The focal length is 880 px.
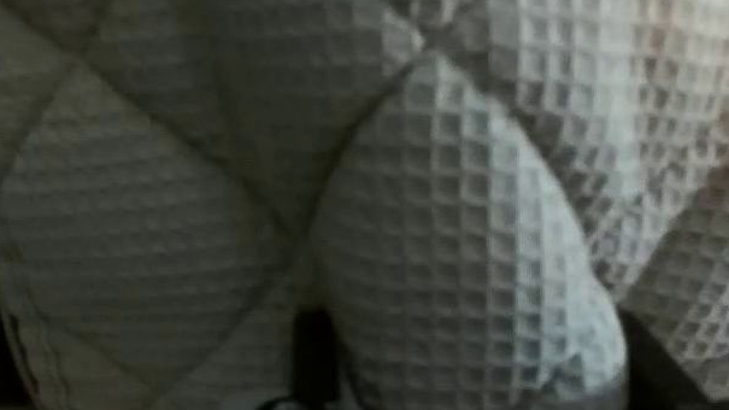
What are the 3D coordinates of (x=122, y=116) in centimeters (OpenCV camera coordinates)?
(-4.0, -1.5, 14.5)

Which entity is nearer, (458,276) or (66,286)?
(458,276)

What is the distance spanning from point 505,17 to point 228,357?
7.7 cm

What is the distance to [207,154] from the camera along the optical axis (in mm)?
146

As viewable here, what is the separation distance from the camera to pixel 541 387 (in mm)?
138

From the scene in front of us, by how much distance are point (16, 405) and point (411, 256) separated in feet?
0.66

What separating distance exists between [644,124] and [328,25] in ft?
0.18

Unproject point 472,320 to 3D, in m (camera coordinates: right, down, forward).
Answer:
(0.016, 0.018, 0.134)

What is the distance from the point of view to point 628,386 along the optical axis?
147 mm

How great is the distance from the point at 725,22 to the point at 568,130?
0.109ft

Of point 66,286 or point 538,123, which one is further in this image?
point 66,286

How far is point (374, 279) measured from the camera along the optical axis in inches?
5.36

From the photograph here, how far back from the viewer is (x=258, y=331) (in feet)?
0.52

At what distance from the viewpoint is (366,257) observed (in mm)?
135

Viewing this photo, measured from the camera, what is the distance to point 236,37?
0.433 ft

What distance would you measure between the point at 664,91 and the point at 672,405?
49mm

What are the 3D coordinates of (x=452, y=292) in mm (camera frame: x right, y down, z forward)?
(13, 13, 133)

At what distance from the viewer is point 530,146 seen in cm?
13.2

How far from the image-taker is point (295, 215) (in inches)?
5.71

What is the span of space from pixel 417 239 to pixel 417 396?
2.7cm
